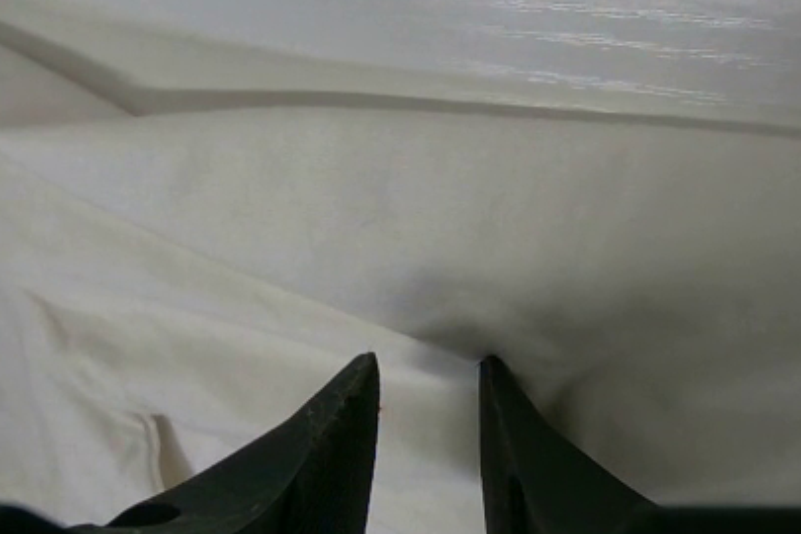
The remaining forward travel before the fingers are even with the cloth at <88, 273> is 57 millimeters.
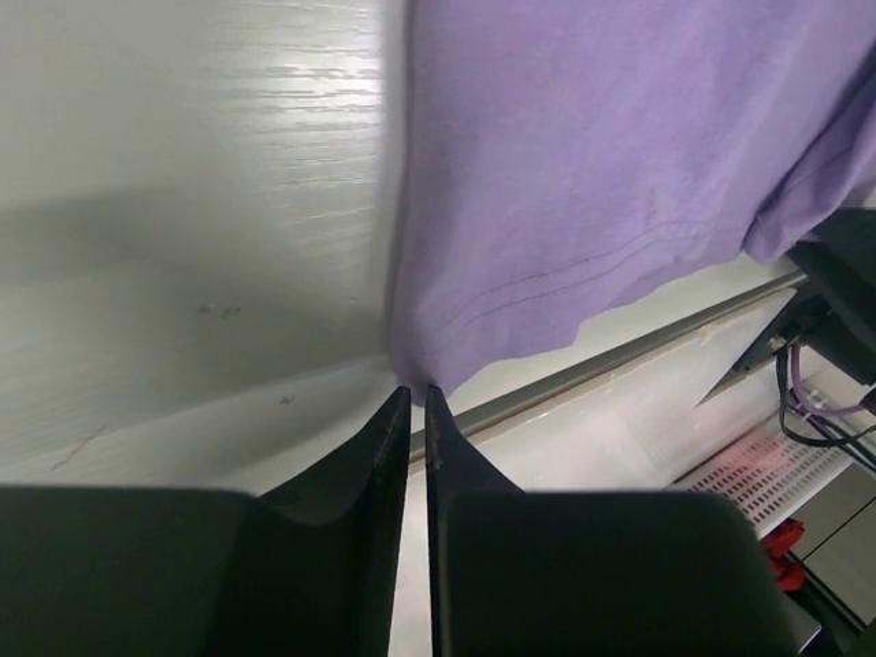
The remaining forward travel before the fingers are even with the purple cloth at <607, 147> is 39 millimeters.
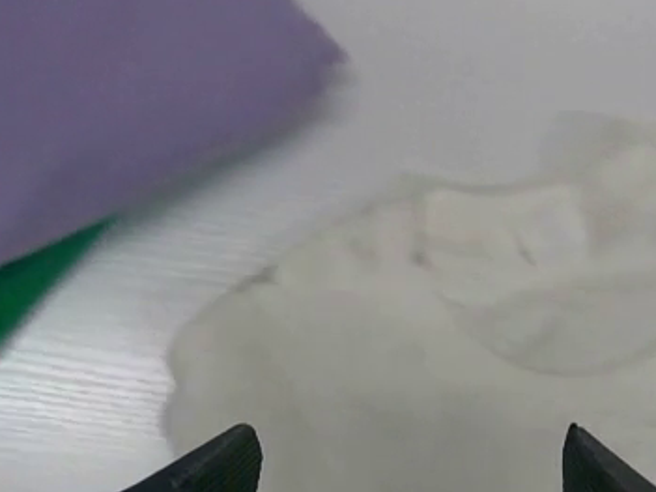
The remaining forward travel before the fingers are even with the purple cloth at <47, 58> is 165 millimeters.
